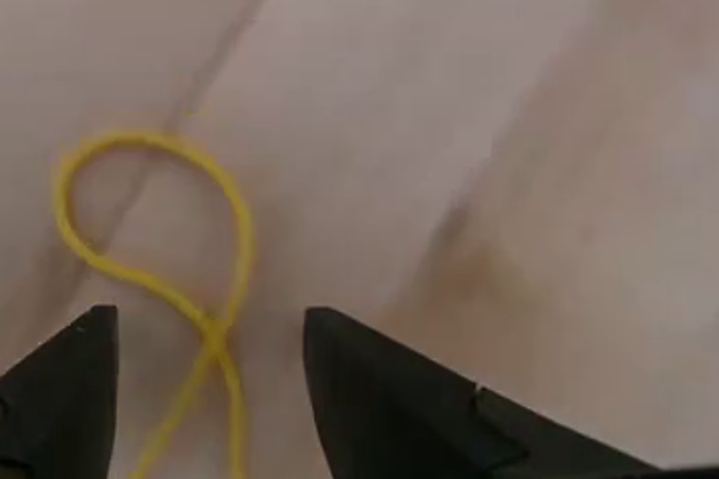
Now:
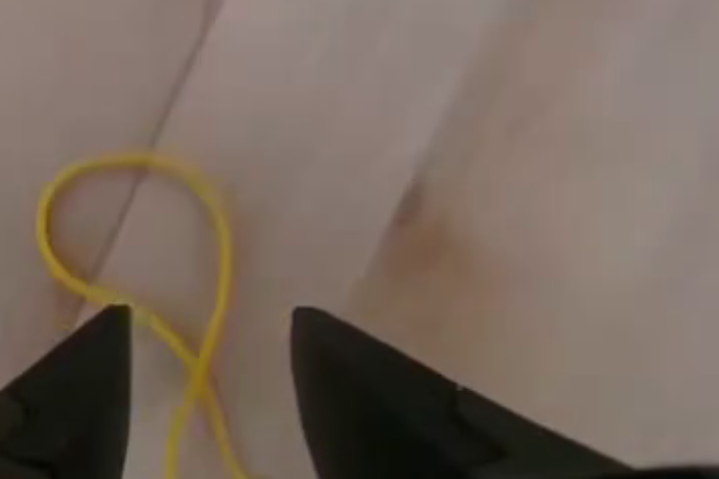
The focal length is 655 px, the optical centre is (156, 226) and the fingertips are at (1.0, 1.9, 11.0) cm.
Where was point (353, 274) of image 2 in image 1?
[385, 290]
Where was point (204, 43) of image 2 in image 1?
[249, 21]
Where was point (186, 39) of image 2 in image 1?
[230, 10]
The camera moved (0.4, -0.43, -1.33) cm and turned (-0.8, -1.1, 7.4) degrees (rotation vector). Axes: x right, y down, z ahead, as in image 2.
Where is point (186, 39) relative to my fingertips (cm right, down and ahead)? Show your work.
Match in image 1: (230, 10)
Lens distortion: small
With the camera's turn undone = (230, 10) rotated by (0.8, 1.1, -7.4) degrees = (214, -9)
Disparity in y = -9 - 39 = -48 px
Pixels from centre = -9 - 226 = -235 px
Depth = (focal length * move down - pixels from centre * move ahead) / disparity = (655 * (-0.43) - (-235) * (-1.33)) / (-48) = (-281.65 - 312.55) / (-48) = -594.2 / (-48) = 12.4 cm
Right of the camera = (x - centre x) * depth / focal length = (186 - 156) * 12.4 / 655 = 0.6 cm
Down from the camera = (y - centre y) * depth / focal length = (39 - 226) * 12.4 / 655 = -3.5 cm
Offset = (right, down, depth) - fingertips = (0.6, -3.5, 12.4) - (1.0, 1.9, 11.0) = (-0.4, -5.4, 1.4) cm
Between the fingers? no
